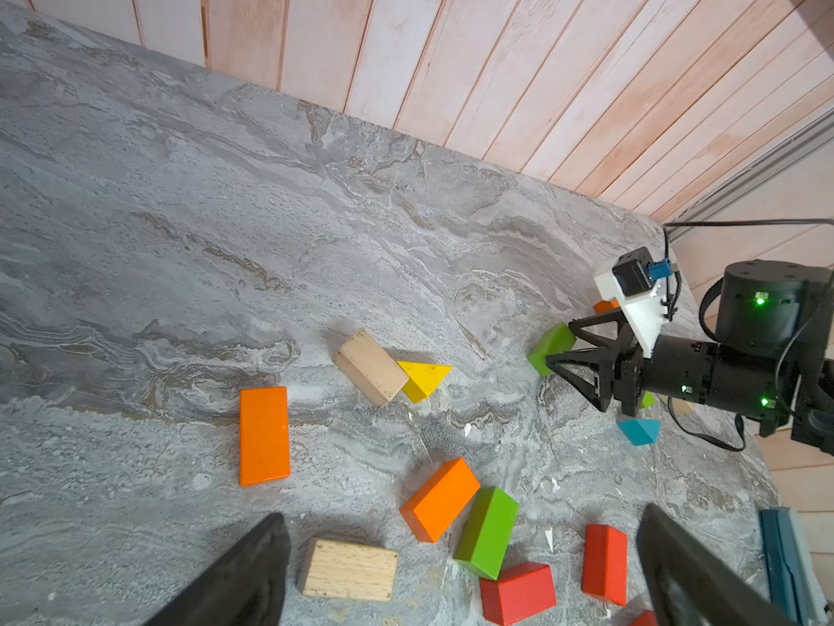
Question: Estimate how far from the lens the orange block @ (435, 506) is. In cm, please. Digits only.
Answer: 28

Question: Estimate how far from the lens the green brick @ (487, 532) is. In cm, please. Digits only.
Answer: 29

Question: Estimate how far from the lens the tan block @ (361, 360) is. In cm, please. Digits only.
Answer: 29

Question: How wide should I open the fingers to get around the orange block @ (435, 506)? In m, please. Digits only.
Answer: 0.03

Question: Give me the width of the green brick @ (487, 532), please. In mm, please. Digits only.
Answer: 38

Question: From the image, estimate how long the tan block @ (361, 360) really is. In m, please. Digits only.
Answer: 0.06

